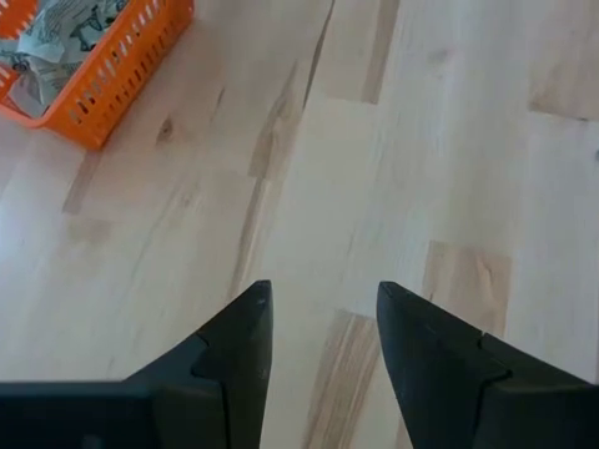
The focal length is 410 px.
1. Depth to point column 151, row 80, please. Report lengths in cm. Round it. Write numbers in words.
Twenty-seven centimetres
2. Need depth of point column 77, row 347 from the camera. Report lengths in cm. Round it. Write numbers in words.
Twenty-two centimetres
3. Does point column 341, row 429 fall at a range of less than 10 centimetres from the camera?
No
